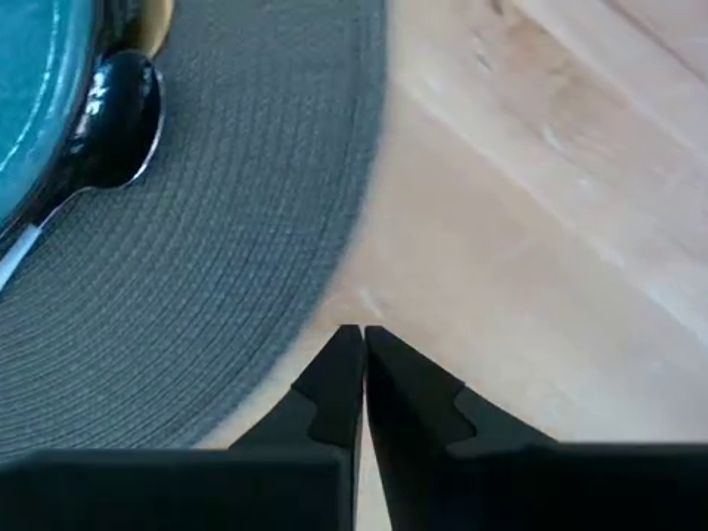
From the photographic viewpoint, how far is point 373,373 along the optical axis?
88 millimetres

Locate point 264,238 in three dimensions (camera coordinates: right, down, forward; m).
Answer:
(-0.033, -0.010, 0.176)

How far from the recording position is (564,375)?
179 mm

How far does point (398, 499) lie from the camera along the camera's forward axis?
0.078m

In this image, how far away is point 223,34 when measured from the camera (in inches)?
6.69

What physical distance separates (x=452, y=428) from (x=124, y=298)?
0.508 ft

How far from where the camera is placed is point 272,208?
17.5 cm

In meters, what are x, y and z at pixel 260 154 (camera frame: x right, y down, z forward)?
(-0.034, -0.041, 0.173)

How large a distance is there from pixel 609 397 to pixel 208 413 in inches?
5.88

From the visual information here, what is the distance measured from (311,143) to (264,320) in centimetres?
6.8

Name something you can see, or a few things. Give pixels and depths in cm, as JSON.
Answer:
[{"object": "orange-handled spoon", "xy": [27, 242], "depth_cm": 17.9}]

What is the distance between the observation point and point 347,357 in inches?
3.39

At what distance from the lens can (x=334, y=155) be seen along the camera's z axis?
0.567 feet

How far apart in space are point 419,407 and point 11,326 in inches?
7.36

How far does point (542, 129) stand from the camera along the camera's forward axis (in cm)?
17.1
